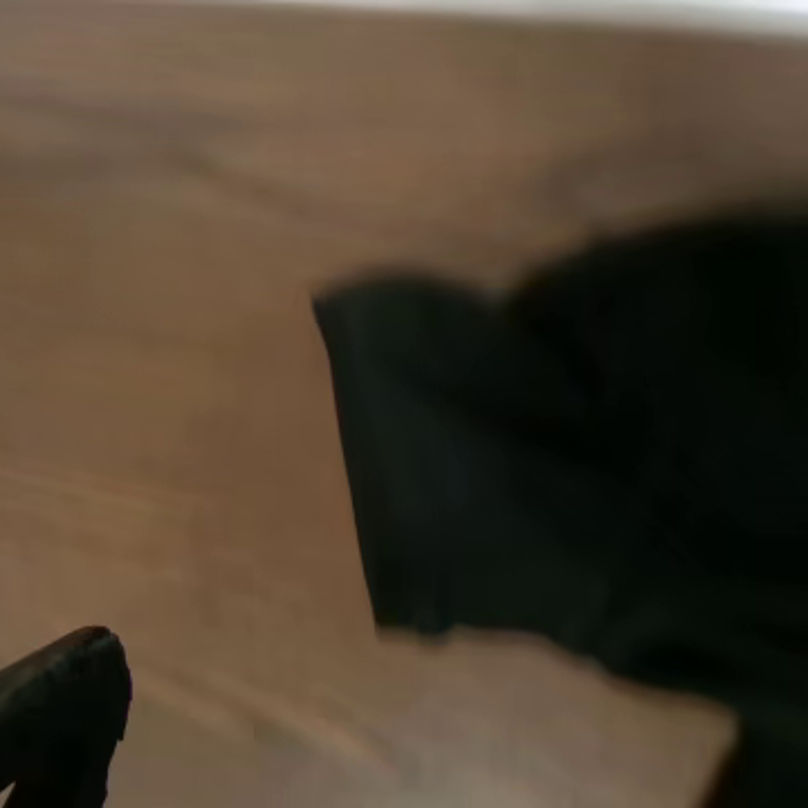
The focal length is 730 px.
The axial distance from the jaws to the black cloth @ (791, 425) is 18.0 cm.
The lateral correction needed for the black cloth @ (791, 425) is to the right.
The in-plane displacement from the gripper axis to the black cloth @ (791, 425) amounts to 12.3 cm right and 5.9 cm down.
